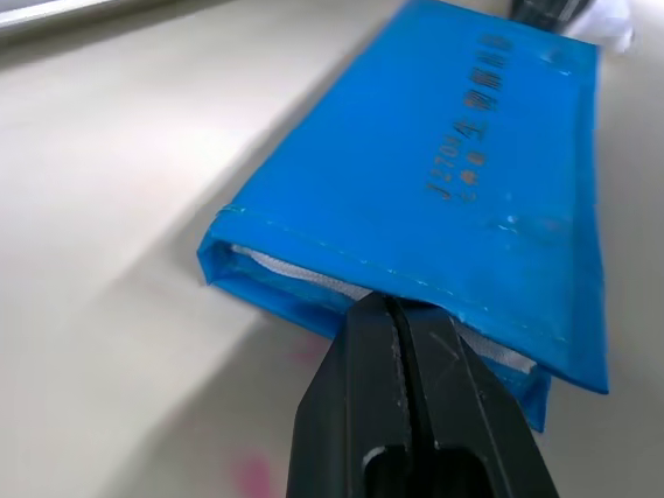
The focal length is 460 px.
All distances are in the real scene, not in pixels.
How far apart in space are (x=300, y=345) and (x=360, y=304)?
0.90 inches

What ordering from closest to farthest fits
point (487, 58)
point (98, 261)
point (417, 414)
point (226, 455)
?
point (417, 414) → point (226, 455) → point (98, 261) → point (487, 58)

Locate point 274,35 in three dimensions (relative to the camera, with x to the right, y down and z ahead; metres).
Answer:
(-0.023, -0.087, 0.189)

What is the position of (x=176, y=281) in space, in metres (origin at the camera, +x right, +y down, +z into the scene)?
(-0.036, 0.008, 0.107)

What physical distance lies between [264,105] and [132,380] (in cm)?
10.0

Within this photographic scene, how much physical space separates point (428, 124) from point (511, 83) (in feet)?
0.15

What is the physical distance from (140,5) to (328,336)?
0.501ft

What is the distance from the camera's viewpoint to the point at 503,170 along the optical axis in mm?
119

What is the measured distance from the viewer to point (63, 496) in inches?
3.02

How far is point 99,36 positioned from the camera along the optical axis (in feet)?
0.53

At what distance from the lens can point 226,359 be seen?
0.10 meters

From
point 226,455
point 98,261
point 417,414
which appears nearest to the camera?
point 417,414

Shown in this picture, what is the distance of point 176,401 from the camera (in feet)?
0.30

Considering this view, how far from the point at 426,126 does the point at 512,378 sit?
0.230 feet

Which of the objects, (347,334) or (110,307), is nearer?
(347,334)

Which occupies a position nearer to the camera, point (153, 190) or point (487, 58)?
point (153, 190)

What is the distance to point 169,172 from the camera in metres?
0.13

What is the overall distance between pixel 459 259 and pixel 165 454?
0.07 meters

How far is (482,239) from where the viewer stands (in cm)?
10.0

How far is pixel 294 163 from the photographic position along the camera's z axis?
0.11 metres

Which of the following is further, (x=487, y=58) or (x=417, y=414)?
(x=487, y=58)

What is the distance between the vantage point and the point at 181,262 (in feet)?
0.36

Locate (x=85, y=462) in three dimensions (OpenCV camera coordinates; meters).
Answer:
(-0.043, 0.038, 0.081)
